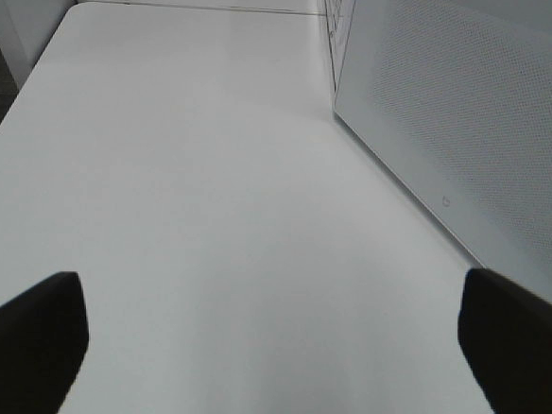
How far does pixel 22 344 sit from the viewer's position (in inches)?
3.67

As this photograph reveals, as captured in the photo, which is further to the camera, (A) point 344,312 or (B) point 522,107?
(A) point 344,312

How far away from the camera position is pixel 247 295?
37.0 cm

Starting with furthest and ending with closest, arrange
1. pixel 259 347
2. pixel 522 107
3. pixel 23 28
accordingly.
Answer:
1. pixel 23 28
2. pixel 259 347
3. pixel 522 107

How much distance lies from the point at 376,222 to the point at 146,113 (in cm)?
26.9

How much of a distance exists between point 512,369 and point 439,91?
0.30m

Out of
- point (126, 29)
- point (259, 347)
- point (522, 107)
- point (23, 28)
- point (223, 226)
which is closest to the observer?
point (522, 107)

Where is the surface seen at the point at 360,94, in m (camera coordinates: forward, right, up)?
(0.465, 0.085, 0.114)

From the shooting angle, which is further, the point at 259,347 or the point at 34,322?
the point at 259,347

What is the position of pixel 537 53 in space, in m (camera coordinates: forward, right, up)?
(0.279, 0.157, 0.092)

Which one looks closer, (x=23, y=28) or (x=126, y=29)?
(x=23, y=28)

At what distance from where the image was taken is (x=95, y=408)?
31.0 centimetres

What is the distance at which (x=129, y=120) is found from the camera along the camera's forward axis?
492 millimetres

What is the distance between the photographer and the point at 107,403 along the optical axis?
12.30 inches

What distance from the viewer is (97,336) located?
0.34m

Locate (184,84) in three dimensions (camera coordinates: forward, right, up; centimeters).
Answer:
(53.7, -10.6, 14.3)

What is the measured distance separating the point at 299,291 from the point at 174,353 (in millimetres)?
104

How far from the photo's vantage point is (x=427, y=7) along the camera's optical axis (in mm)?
353

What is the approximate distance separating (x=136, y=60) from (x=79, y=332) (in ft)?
1.65

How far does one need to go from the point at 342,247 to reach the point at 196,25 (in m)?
0.39

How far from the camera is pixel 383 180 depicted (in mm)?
459

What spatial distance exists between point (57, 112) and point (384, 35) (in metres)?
0.34

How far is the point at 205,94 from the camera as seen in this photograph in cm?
52.8
